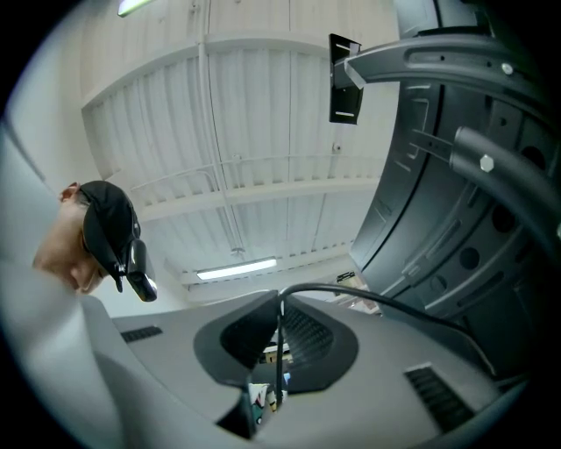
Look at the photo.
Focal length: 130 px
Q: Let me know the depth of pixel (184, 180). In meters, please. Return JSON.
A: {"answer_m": 1.358}
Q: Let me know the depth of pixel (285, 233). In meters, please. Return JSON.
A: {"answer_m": 2.212}
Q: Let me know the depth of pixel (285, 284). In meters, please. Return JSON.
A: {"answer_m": 2.689}
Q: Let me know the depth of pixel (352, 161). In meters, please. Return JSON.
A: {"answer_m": 1.663}
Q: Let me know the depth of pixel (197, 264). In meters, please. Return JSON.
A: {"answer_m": 2.292}
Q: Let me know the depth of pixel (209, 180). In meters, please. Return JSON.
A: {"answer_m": 1.444}
